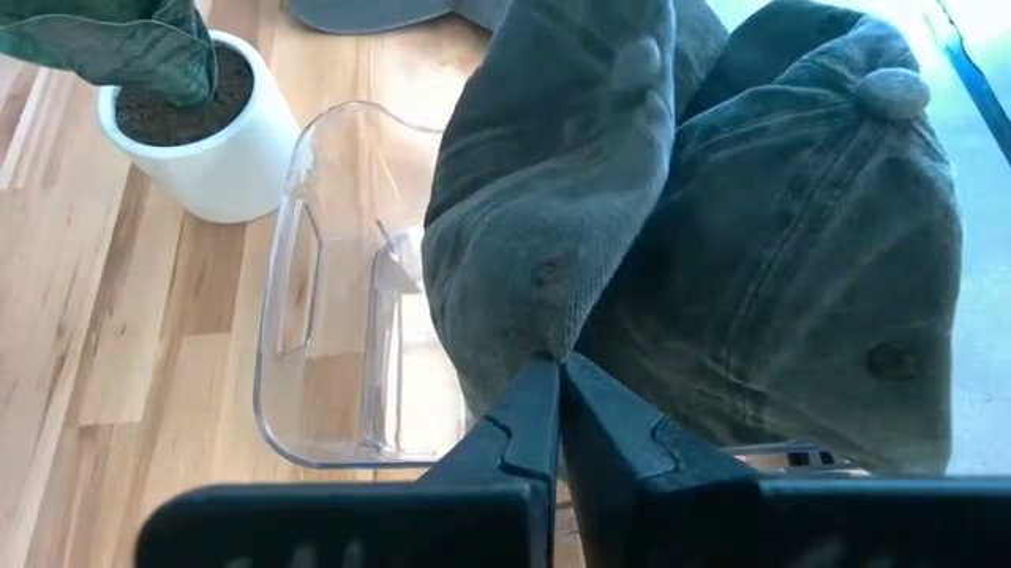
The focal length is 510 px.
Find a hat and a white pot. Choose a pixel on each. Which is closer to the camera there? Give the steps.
Hat: at (553, 164), depth ≈ 14.4 cm
White pot: at (223, 172), depth ≈ 30.0 cm
Compare the depths: 14.4 < 30.0
Answer: hat
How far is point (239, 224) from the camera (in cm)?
34.5
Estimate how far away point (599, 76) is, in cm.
14.6
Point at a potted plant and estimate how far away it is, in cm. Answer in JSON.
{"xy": [195, 112], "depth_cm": 29.4}
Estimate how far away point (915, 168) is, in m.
0.13
